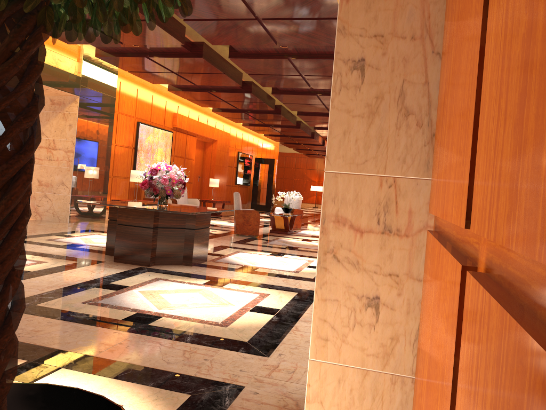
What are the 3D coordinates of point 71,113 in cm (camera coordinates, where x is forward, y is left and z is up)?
(1024, 436, 156)

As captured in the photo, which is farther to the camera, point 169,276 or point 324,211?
point 169,276

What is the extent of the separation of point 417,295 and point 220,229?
34.3 feet

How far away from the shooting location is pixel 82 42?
790 centimetres

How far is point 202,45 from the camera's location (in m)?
8.26

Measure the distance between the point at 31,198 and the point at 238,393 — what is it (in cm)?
945

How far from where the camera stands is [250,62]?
829 centimetres

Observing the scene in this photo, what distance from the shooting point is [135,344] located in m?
3.18

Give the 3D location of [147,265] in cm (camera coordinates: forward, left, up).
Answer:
(598, 158, -101)

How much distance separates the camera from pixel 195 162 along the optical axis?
56.6 ft

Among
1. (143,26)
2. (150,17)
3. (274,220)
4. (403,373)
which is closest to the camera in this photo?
(150,17)

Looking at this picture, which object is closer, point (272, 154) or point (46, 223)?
point (46, 223)

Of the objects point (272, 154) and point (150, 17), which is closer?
point (150, 17)

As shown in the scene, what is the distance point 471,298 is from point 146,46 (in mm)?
8390

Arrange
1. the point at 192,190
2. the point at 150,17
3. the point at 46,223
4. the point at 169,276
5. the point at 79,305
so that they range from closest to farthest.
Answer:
the point at 150,17 → the point at 79,305 → the point at 169,276 → the point at 46,223 → the point at 192,190

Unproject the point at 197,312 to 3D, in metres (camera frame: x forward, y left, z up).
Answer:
(4.08, 0.65, -1.09)

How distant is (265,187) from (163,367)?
22470 mm

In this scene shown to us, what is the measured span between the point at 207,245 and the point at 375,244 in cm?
546

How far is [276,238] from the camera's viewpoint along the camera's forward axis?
10.6 meters

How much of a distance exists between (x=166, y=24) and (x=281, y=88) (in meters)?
4.16

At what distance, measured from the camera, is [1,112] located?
0.54m

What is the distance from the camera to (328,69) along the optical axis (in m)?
8.31

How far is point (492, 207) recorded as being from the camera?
472 millimetres
